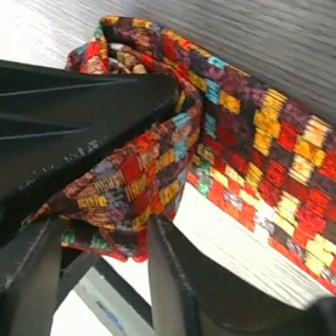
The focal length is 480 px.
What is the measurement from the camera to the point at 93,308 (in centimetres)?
47.1

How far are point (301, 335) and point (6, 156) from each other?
0.114 meters

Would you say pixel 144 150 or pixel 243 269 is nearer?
pixel 144 150

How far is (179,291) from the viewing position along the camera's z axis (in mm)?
86

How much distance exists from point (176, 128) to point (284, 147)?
3.2 cm

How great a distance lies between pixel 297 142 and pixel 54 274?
0.079 metres

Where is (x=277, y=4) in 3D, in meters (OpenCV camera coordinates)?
(0.027, -0.041, 0.124)

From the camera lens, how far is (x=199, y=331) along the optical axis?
0.071 m

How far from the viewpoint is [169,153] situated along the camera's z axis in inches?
5.91

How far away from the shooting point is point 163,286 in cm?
11.1

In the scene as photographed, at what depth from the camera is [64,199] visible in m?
0.134

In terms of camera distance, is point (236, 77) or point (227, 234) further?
point (227, 234)

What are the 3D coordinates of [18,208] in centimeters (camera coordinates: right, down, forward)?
(-4.0, 1.1, 12.5)

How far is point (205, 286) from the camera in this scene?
3.39 inches

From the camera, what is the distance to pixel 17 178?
128 millimetres

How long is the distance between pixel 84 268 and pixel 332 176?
8.7 centimetres

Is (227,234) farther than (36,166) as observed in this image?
Yes

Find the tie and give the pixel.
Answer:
[132,181]
